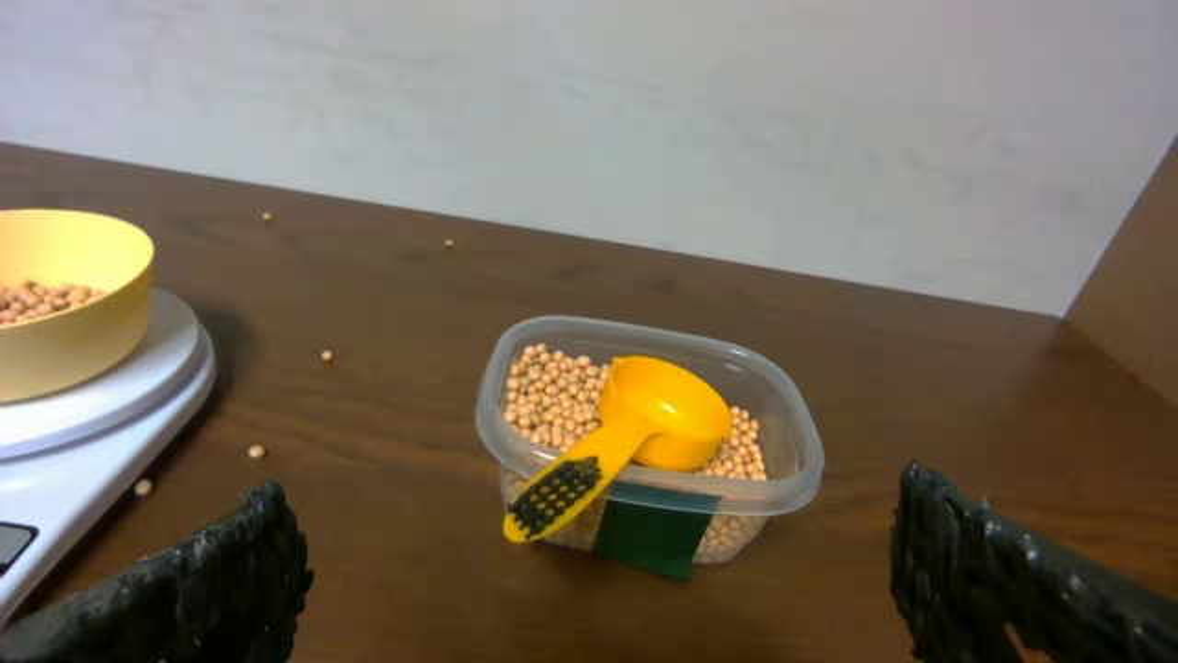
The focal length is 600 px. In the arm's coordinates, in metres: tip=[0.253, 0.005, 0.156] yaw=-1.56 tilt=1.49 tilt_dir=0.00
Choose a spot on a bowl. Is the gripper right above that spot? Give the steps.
Bowl: at (63, 247)
Spot straight below the gripper: below the picture
Error right in the picture ≈ -0.265 m
Error up in the picture ≈ 0.224 m
Picture right, in the arm's axes = (cos(yaw), sin(yaw)) = (cos(-1.56), sin(-1.56)) = (0.011, -1.000)
Picture up, in the arm's axes = (-sin(yaw), cos(yaw)) = (1.000, 0.011)
Move = error right × picture right + error up × picture up = -0.265 × (0.011, -1.000) + 0.224 × (1.000, 0.011) = (0.221, 0.267) m
Target = tip + move = (0.253, 0.005) + (0.221, 0.267) = (0.474, 0.272) m
Length of the move = √(0.221² + 0.267²) = 0.347 m
Lined up (within 0.02 m)? 0.347 ≥ 0.02, so no
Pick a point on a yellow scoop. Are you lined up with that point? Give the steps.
Yellow scoop: at (665, 430)
Spot straight below the gripper: below the picture
Error right in the picture ≈ 0.050 m
Error up in the picture ≈ 0.143 m
Picture right, in the arm's axes = (cos(yaw), sin(yaw)) = (cos(-1.56), sin(-1.56)) = (0.011, -1.000)
Picture up, in the arm's axes = (-sin(yaw), cos(yaw)) = (1.000, 0.011)
Move = error right × picture right + error up × picture up = 0.050 × (0.011, -1.000) + 0.143 × (1.000, 0.011) = (0.144, -0.048) m
Target = tip + move = (0.253, 0.005) + (0.144, -0.048) = (0.397, -0.043) m
Length of the move = √(0.144² + (-0.048)²) = 0.152 m
Lined up (within 0.02 m)? 0.152 ≥ 0.02, so no
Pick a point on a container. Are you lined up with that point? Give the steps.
Container: at (742, 500)
Spot straight below the gripper: below the picture
Error right in the picture ≈ 0.079 m
Error up in the picture ≈ 0.111 m
Picture right, in the arm's axes = (cos(yaw), sin(yaw)) = (cos(-1.56), sin(-1.56)) = (0.011, -1.000)
Picture up, in the arm's axes = (-sin(yaw), cos(yaw)) = (1.000, 0.011)
Move = error right × picture right + error up × picture up = 0.079 × (0.011, -1.000) + 0.111 × (1.000, 0.011) = (0.112, -0.078) m
Target = tip + move = (0.253, 0.005) + (0.112, -0.078) = (0.365, -0.073) m
Length of the move = √(0.112² + (-0.078)²) = 0.136 m
Lined up (within 0.02 m)? 0.136 ≥ 0.02, so no
